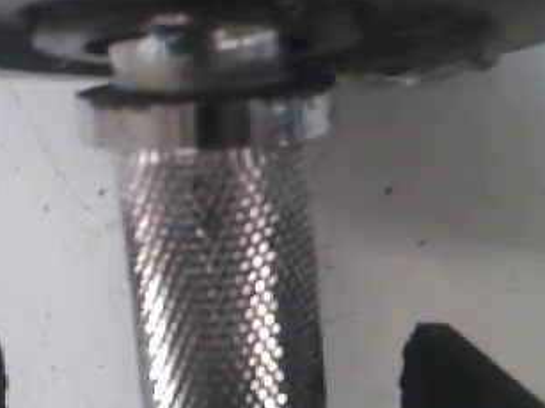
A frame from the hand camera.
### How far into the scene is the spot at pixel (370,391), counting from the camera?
16.7 centimeters

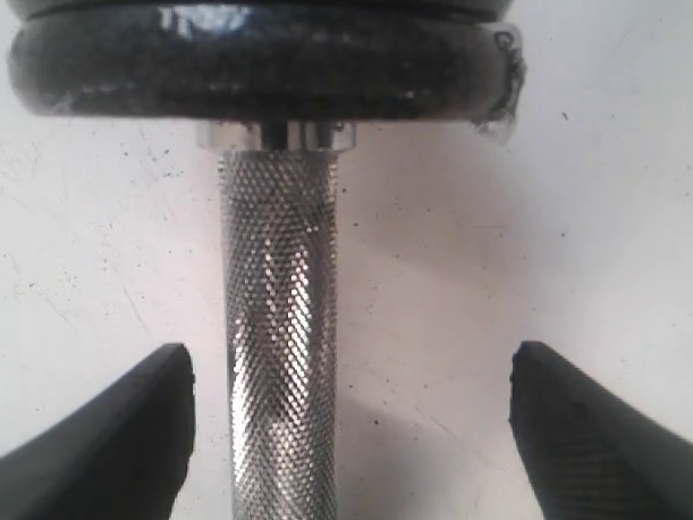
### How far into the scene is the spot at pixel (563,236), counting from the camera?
16.3 centimeters

